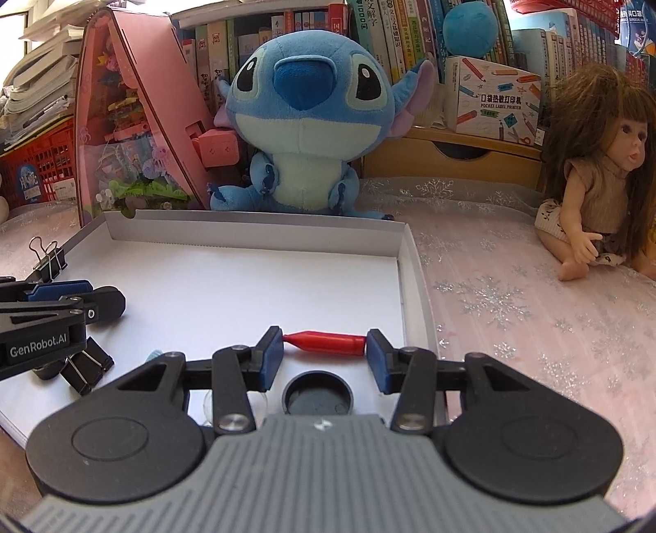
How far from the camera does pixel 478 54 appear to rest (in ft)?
0.87

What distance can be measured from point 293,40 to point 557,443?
0.27m

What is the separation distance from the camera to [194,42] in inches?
11.22

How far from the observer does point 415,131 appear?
31.0 cm

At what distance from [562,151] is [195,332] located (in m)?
0.38

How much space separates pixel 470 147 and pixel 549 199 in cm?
11.7

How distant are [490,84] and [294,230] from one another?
285 mm

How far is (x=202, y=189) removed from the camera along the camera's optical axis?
0.870ft

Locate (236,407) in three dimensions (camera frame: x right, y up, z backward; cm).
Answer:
(-2.0, -3.3, -6.1)

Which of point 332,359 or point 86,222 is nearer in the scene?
point 332,359

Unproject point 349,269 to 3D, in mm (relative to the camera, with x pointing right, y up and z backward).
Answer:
(19, -7, -229)

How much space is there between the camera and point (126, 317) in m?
0.18

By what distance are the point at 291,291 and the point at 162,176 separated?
0.17 meters

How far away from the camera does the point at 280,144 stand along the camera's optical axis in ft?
0.75

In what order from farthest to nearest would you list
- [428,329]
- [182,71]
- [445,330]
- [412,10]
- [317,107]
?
[412,10], [182,71], [317,107], [445,330], [428,329]

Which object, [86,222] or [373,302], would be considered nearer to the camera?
[373,302]

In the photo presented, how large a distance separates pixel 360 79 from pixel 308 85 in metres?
0.04

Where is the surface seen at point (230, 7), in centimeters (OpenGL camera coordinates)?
(-11.1, 30.0, -25.6)

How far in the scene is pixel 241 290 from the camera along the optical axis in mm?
210

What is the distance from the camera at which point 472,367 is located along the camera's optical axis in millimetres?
79

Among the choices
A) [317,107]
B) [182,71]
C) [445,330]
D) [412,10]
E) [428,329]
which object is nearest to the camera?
[428,329]

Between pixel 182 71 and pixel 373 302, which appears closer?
pixel 373 302

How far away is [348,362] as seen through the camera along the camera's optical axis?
16.2 cm
